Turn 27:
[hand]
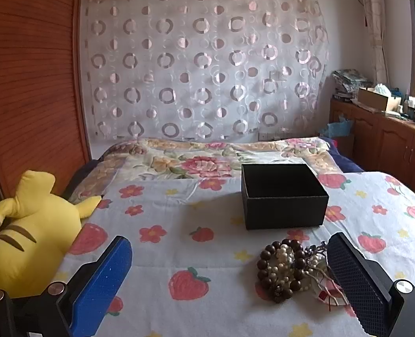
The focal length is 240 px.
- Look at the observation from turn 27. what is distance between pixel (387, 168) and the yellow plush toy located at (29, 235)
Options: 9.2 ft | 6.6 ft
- 6.6 ft
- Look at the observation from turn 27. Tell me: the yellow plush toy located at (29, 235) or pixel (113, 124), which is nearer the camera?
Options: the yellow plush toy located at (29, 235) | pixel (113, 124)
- the yellow plush toy located at (29, 235)
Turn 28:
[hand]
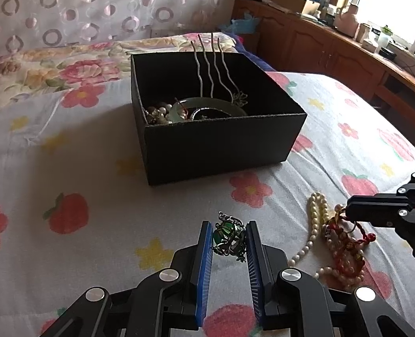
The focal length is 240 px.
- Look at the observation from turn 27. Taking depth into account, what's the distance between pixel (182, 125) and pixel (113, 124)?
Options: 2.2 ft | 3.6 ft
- 2.2 ft
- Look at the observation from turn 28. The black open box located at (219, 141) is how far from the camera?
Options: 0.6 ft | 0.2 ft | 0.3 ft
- 0.6 ft
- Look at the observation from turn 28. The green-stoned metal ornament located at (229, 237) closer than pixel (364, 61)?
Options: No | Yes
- Yes
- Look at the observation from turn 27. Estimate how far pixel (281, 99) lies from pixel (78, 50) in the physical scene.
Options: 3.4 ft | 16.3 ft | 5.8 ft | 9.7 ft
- 5.8 ft
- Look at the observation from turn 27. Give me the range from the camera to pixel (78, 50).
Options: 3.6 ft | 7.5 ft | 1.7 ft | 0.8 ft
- 3.6 ft
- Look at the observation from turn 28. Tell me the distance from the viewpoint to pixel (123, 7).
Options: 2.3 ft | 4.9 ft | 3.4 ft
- 4.9 ft
